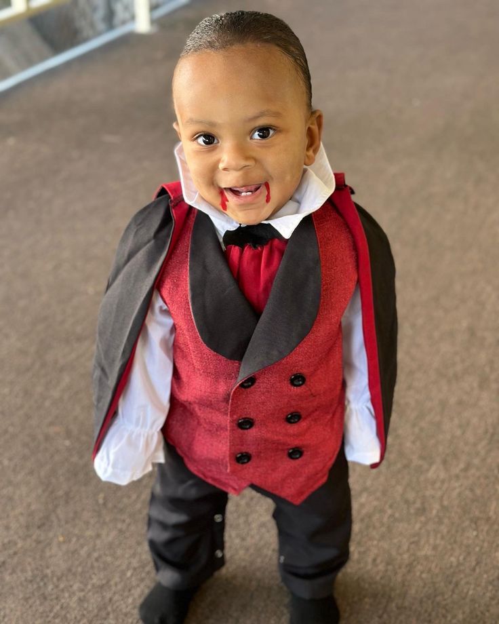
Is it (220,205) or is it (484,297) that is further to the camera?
(484,297)

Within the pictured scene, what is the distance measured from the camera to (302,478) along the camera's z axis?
1.01 m

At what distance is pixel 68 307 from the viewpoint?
184 cm

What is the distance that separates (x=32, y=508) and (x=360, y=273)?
81 cm

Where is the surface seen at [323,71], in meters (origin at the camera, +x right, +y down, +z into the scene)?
(0.30, -0.98, 3.13)

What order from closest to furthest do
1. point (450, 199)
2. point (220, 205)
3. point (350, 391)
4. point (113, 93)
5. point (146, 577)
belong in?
1. point (220, 205)
2. point (350, 391)
3. point (146, 577)
4. point (450, 199)
5. point (113, 93)

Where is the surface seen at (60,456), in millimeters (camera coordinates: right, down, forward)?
(-365, 279, 1479)

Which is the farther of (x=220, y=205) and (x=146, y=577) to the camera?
(x=146, y=577)

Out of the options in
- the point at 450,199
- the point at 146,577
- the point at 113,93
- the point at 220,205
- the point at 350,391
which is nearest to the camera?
the point at 220,205

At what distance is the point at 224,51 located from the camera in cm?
74

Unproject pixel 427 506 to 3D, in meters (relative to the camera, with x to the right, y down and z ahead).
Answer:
(0.32, 0.35, 1.39)

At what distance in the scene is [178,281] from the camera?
0.88 meters

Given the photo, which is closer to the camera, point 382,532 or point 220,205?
point 220,205

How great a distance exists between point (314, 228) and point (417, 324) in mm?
986

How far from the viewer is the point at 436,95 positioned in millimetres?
2941

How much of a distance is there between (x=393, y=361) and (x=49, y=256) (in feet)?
4.11

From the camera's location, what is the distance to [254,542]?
4.38 ft

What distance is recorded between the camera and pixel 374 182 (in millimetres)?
2373

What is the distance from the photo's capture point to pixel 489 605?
1.23m

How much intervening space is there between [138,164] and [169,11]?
69.2 inches

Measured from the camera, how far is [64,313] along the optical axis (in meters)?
1.83

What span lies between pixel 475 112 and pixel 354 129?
484mm

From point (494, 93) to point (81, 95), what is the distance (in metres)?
1.60
